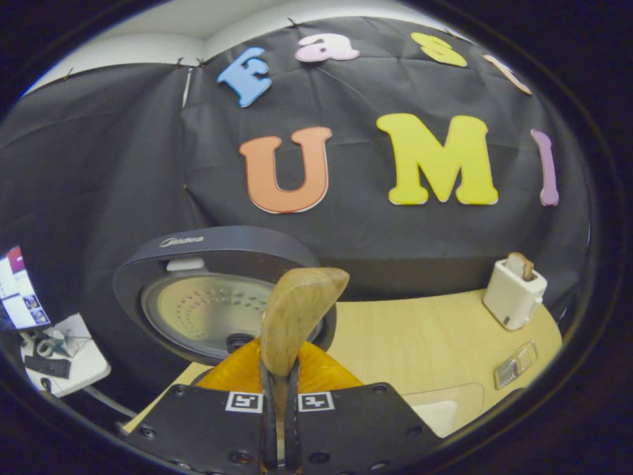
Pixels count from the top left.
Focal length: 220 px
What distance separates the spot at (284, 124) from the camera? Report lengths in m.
Roughly 0.65m.

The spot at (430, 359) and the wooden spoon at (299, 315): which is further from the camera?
The spot at (430, 359).

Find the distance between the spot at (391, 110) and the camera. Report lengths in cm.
Roughly 54cm.

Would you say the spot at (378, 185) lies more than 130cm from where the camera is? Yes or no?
No.

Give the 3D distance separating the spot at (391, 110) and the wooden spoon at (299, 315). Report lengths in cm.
Roughly 70cm.

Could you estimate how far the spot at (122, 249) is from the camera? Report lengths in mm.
Roughly 560mm.

